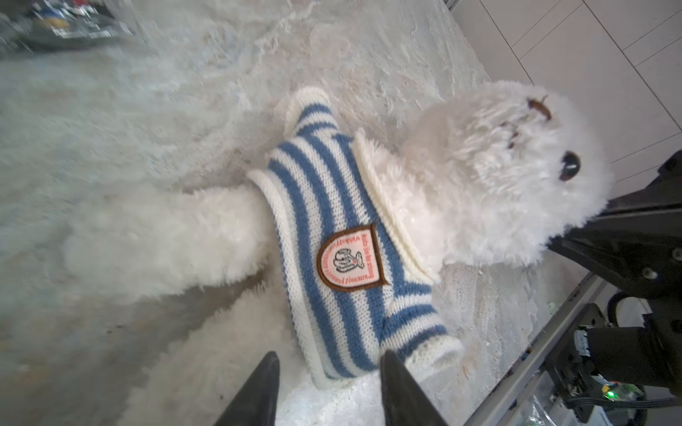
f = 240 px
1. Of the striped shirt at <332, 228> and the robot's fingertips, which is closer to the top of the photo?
the striped shirt at <332, 228>
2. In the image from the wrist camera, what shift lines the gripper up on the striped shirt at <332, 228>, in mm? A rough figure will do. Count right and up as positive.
3, 25
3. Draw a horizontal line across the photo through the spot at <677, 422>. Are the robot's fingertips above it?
yes
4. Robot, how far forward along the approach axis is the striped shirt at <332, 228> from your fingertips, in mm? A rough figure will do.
61
